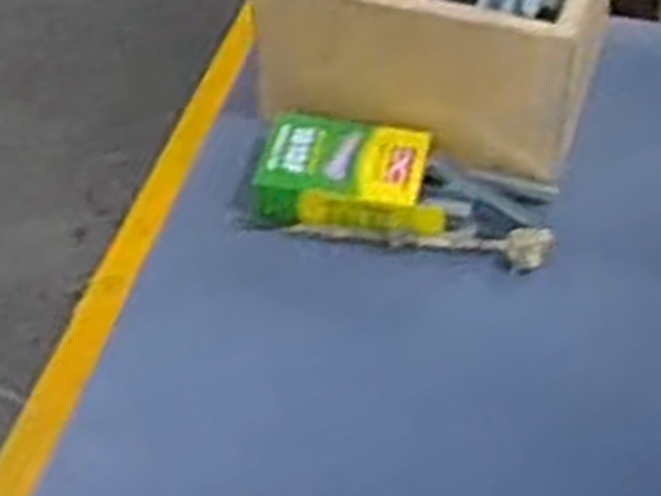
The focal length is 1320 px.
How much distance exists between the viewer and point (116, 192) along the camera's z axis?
2.044 m

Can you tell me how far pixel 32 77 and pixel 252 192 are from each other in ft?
4.369

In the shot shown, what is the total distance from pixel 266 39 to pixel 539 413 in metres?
0.315

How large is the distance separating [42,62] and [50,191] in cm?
24.5

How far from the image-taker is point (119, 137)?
2.101 metres

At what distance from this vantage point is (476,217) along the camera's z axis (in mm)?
881

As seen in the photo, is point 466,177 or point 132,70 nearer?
point 466,177

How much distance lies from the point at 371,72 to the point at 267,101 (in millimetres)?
108

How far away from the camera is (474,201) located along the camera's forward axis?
873 mm

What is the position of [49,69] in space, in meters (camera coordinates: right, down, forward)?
(-0.457, -0.291, 2.129)

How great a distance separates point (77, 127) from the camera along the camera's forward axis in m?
2.093

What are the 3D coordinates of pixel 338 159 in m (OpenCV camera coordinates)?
(0.005, -0.059, 0.880)

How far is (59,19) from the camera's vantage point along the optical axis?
219.7 centimetres

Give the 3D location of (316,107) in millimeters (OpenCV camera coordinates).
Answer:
(-10, -101, 941)

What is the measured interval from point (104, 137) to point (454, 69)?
1.332m

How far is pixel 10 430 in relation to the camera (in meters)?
1.682

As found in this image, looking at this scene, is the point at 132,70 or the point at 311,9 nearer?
the point at 311,9

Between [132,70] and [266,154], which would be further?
[132,70]

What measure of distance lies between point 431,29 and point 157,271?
0.780 ft

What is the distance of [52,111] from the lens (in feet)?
6.902

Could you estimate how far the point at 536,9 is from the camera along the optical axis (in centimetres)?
90.0
